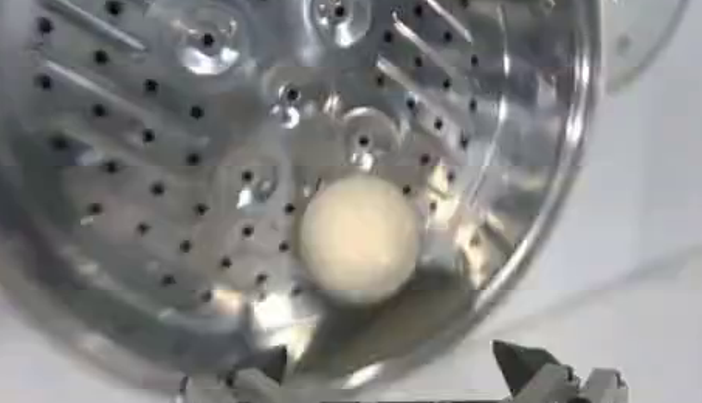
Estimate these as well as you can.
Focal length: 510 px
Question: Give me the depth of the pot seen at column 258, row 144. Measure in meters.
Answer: 0.281 meters

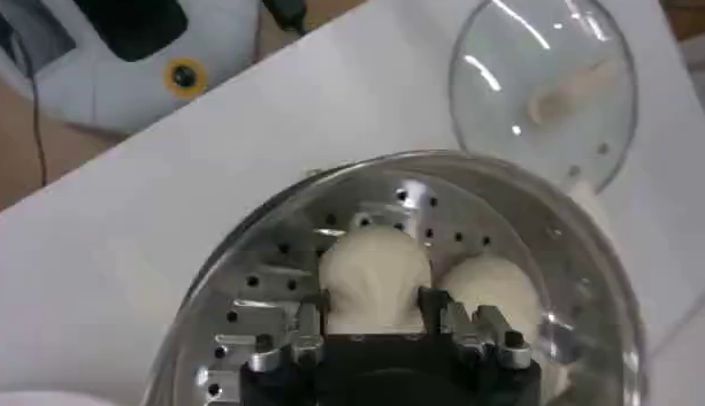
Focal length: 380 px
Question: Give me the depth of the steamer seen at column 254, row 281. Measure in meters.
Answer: 0.239 meters

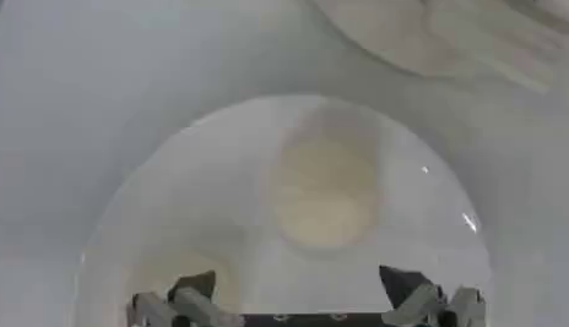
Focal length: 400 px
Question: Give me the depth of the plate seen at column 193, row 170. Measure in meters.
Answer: 0.268 meters

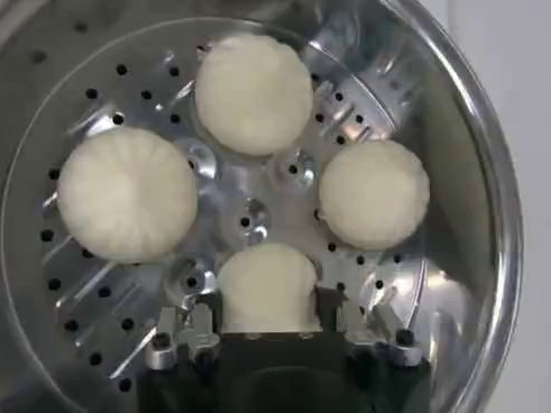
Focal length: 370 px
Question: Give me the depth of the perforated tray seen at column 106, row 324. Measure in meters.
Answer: 0.202 meters

